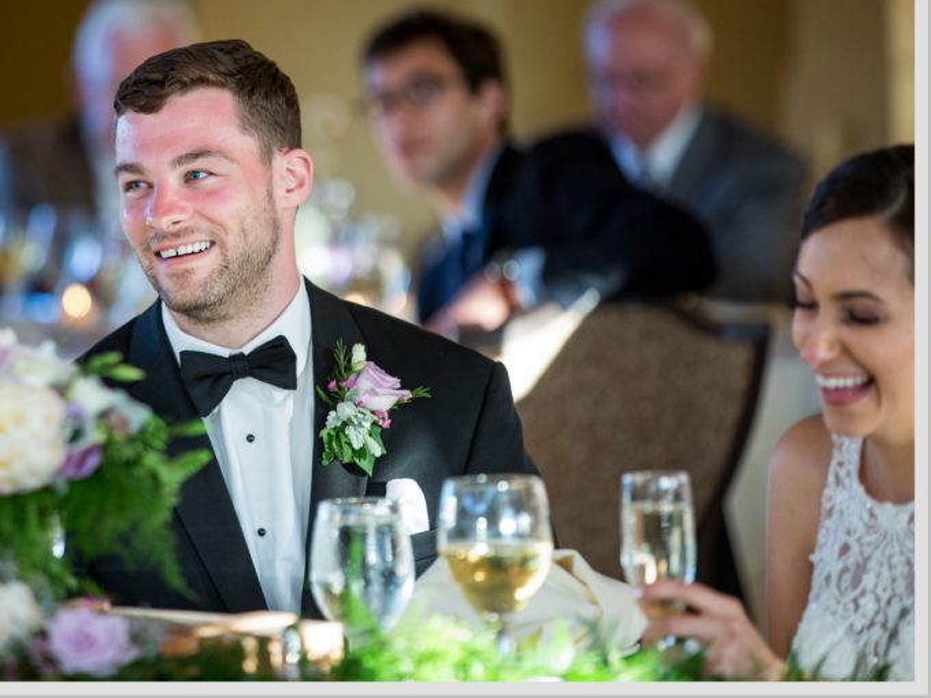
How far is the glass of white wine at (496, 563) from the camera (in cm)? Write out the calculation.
Edge pixels: (500, 474), (500, 652)
Actual size ≈ 15.1 cm
Apparent size = 652 − 474 = 178 px
Focal length ≈ 6350 px
Distance = focal length × actual size ÷ apparent size = 6350 × 15.1 ÷ 178 = 538.7 cm
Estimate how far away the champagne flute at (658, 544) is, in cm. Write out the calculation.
Edge pixels: (658, 470), (658, 616)
Actual size ≈ 12.7 cm
Apparent size = 616 − 470 = 146 px
Distance = focal length × actual size ÷ apparent size = 6350 × 12.7 ÷ 146 = 552.4 cm
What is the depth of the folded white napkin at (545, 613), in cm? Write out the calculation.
Edge pixels: (412, 593), (645, 618)
Actual size ≈ 20.0 cm
Apparent size = √((645 − 412)² + (618 − 593)²) = 234 px
Distance = focal length × actual size ÷ apparent size = 6350 × 20.0 ÷ 234 = 542.7 cm
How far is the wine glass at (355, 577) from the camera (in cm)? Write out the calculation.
Edge pixels: (361, 498), (361, 639)
Actual size ≈ 11.9 cm
Apparent size = 639 − 498 = 141 px
Distance = focal length × actual size ÷ apparent size = 6350 × 11.9 ÷ 141 = 535.9 cm
